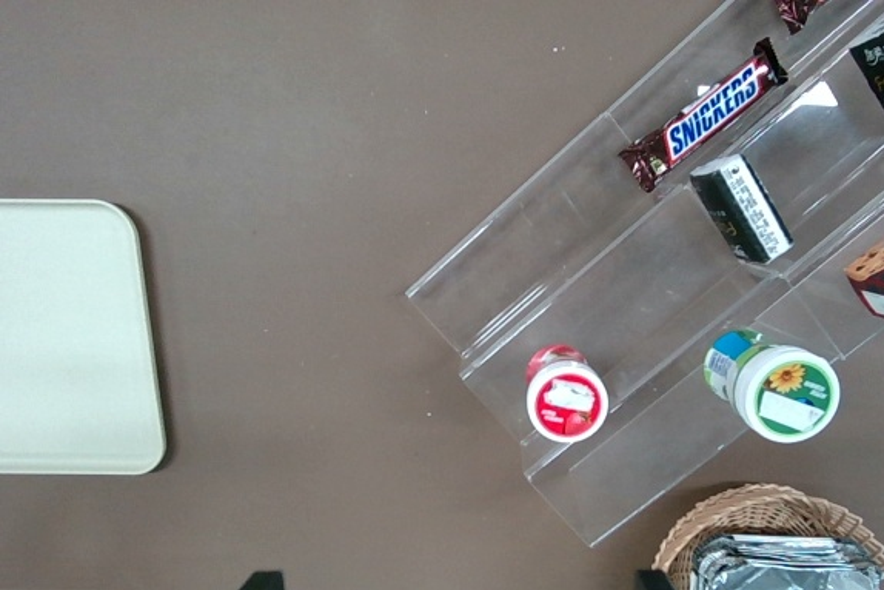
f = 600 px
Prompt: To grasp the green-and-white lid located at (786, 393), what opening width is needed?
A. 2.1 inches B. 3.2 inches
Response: A

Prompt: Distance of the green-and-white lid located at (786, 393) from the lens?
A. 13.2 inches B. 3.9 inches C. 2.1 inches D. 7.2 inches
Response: A

